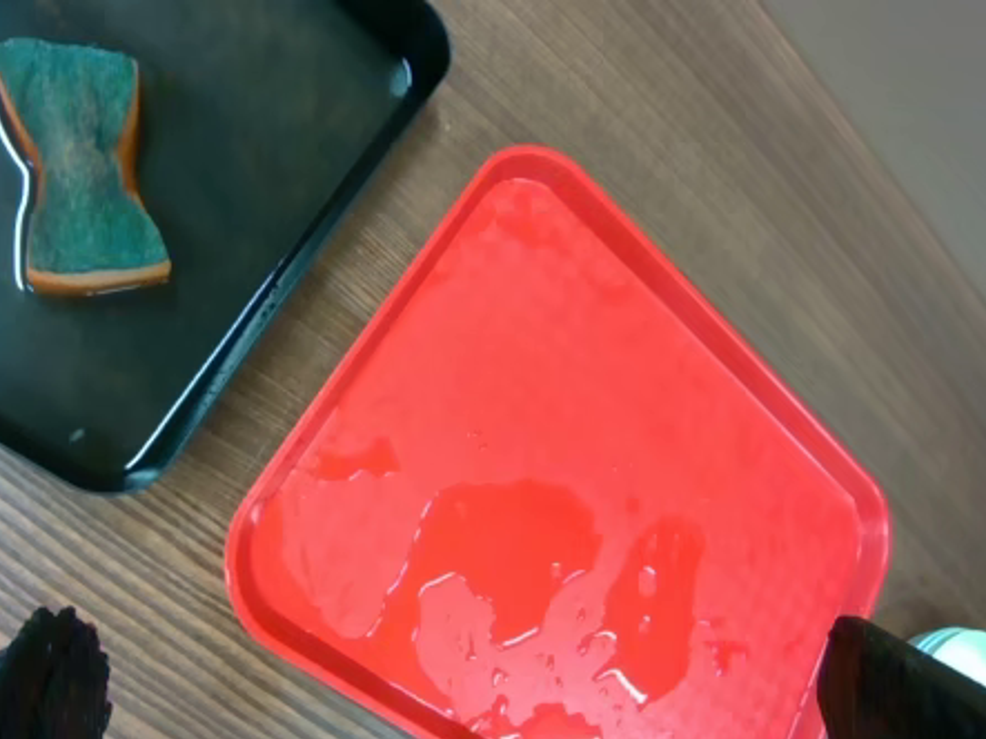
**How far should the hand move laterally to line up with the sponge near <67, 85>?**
15.1 centimeters to the left.

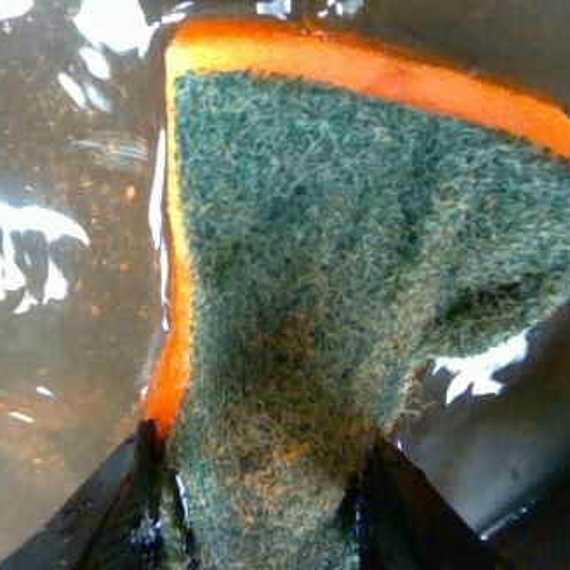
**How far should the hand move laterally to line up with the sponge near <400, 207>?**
1.9 centimeters to the right.

